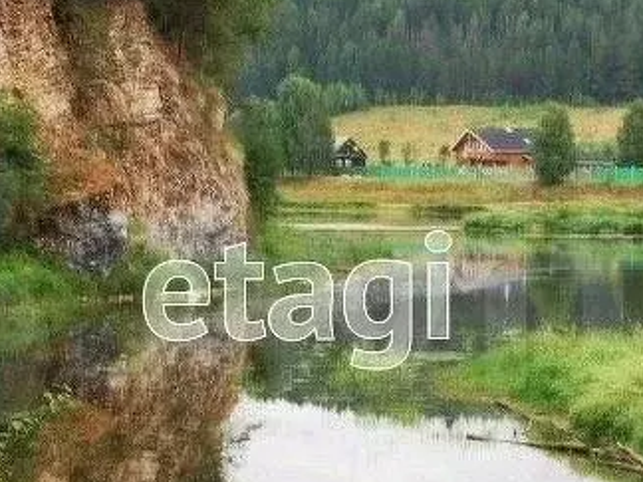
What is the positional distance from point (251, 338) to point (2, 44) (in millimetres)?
8648

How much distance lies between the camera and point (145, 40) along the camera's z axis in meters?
46.4

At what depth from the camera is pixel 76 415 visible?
25.2 metres

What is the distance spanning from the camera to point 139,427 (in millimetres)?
24653

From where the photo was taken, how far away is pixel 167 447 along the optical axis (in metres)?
22.7

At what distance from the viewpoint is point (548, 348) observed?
93.7 ft

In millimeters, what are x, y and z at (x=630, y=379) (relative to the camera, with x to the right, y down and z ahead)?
(4014, 1808, 23630)

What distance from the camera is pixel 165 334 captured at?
1508 inches

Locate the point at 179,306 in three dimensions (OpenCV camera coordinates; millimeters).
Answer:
(-3495, 1613, 44620)

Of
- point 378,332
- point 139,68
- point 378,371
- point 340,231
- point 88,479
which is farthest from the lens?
point 340,231

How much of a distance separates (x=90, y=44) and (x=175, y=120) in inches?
147

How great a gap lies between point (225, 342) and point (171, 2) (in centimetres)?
1361

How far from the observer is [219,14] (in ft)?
164

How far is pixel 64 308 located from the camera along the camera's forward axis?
38.9 meters

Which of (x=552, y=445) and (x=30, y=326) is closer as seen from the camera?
(x=552, y=445)

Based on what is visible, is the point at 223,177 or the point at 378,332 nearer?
the point at 378,332

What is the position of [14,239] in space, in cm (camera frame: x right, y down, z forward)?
(-666, -4, 3936)

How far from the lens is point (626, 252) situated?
7267 centimetres

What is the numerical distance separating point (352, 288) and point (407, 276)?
15.3 feet

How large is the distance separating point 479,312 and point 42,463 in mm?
21558

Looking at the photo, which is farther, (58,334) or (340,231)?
(340,231)

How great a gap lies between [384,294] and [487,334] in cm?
1214

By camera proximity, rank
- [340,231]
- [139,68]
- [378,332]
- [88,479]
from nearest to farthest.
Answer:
1. [88,479]
2. [378,332]
3. [139,68]
4. [340,231]
